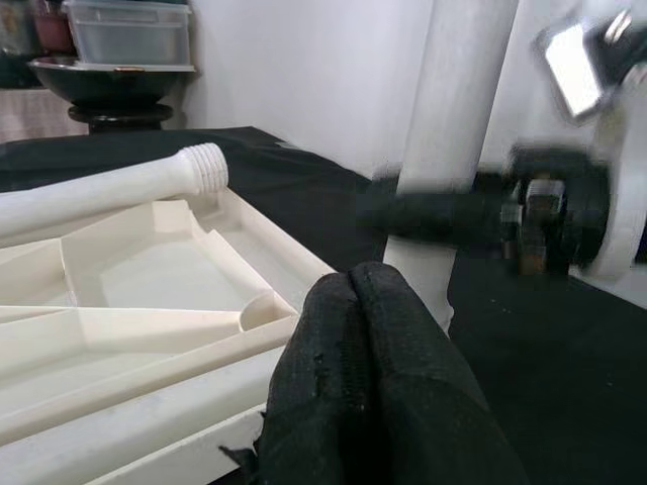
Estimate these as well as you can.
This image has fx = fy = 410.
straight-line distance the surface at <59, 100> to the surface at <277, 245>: 101.8 cm.
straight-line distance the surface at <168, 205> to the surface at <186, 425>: 24.6 cm.
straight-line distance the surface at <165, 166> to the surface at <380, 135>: 31.5 cm.
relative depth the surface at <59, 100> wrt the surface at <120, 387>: 85.9 cm.
